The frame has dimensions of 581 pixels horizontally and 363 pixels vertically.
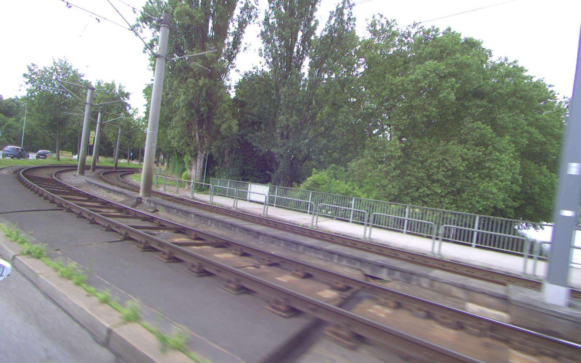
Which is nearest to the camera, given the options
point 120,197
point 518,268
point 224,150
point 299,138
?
point 518,268

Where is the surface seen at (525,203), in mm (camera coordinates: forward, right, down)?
(44959, 35131, 2009)

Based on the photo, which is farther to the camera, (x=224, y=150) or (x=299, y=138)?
(x=224, y=150)

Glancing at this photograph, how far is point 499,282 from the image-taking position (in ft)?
21.1

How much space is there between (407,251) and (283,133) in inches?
819

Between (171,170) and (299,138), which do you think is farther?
(171,170)

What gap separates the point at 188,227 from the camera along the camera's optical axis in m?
8.22

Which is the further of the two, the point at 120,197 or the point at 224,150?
the point at 224,150

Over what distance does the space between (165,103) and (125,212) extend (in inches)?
771

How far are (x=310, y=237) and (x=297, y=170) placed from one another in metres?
18.0

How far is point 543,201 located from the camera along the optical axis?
38.5 metres

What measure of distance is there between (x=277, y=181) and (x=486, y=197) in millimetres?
17882

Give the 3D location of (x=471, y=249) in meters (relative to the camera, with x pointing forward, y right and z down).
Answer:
(10.55, 6.35, 2.03)

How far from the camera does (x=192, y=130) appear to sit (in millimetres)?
24481

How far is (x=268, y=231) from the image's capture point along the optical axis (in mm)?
7118

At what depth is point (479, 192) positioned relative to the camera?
25.1 m

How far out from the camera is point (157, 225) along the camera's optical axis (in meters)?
7.53

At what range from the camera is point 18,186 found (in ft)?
36.8

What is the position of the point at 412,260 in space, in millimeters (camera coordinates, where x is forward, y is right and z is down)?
(7593, 3079, 1742)

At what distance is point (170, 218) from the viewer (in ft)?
30.5

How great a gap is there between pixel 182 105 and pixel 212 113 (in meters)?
3.33

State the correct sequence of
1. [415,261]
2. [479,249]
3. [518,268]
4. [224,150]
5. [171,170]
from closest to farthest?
[415,261] < [518,268] < [479,249] < [224,150] < [171,170]

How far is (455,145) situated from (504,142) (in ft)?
12.5
